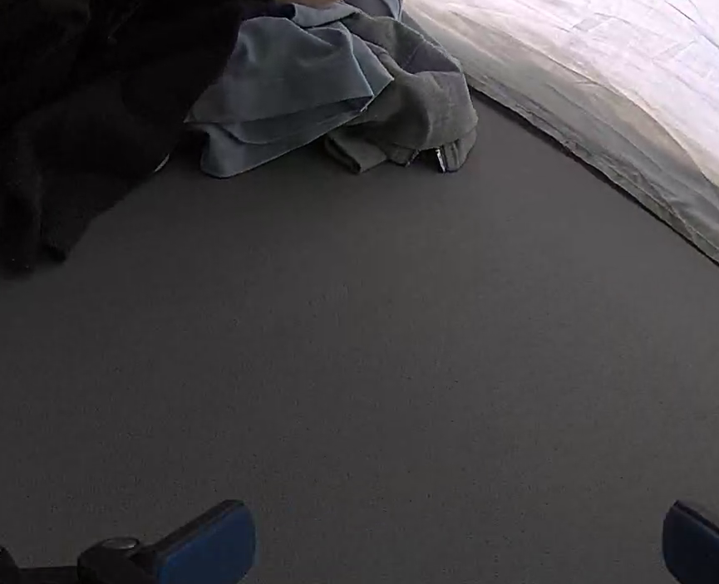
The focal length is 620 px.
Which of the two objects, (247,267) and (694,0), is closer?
(247,267)

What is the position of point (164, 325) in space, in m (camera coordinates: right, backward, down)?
(-0.086, -0.264, 0.013)

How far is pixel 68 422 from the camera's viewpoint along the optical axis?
21.6 centimetres

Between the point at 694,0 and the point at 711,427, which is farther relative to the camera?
the point at 694,0

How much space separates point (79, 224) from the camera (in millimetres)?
289

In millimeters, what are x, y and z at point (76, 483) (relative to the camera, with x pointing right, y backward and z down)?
(-104, -199, 64)

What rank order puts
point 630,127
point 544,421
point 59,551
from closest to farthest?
point 59,551 < point 544,421 < point 630,127

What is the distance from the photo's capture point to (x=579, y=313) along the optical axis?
34.4cm

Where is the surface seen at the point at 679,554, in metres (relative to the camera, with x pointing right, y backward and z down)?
(0.068, -0.113, 0.056)

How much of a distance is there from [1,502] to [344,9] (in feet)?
1.131

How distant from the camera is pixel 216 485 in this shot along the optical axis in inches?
8.40

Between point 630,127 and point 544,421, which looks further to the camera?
point 630,127

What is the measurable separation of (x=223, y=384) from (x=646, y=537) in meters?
0.193

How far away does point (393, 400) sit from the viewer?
263 mm

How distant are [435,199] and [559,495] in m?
0.215

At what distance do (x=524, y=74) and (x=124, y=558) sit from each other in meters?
0.556

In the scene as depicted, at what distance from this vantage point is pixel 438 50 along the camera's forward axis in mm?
422

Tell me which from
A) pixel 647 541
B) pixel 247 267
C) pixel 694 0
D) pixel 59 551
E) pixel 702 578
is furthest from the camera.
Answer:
pixel 694 0

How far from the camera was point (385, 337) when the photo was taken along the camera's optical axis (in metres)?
0.290

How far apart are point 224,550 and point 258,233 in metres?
0.223

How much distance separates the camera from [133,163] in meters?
0.317

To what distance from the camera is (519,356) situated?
30.3cm

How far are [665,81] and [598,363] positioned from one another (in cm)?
30.1
